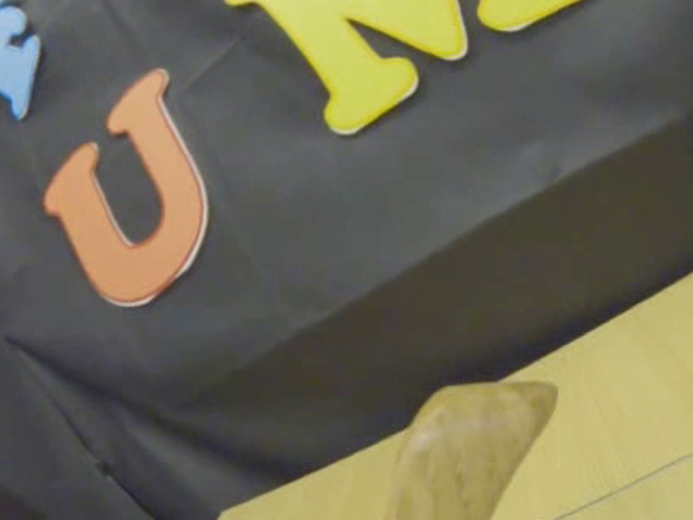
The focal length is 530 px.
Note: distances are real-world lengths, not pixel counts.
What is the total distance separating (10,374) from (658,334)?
1046 millimetres

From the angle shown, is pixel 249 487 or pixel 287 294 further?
pixel 249 487

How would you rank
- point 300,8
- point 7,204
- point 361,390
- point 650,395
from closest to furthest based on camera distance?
point 650,395 → point 300,8 → point 361,390 → point 7,204

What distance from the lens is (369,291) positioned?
0.592 metres

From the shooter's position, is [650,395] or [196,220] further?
[196,220]

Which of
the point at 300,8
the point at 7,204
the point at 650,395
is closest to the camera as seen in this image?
the point at 650,395

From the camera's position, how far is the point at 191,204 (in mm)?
650

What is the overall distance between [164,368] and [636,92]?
2.338 ft

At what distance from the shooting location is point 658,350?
0.407 m

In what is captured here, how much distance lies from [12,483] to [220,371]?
0.535 m

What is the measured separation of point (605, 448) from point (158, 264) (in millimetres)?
598

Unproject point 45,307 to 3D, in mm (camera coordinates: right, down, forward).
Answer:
(-522, 60, 806)

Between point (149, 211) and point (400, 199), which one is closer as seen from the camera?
point (400, 199)

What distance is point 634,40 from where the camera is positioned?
0.423 meters

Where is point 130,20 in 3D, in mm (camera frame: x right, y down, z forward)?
(-304, -391, 618)

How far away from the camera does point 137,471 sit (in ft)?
2.774

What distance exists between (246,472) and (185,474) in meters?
0.129

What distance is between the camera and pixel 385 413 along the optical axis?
0.645 meters

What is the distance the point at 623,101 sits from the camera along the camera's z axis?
1.469 feet

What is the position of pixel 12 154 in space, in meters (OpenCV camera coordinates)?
(-0.578, -0.240, 0.765)

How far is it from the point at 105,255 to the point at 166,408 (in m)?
0.281

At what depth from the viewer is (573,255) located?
20.28 inches

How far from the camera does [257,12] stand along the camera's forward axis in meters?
0.552
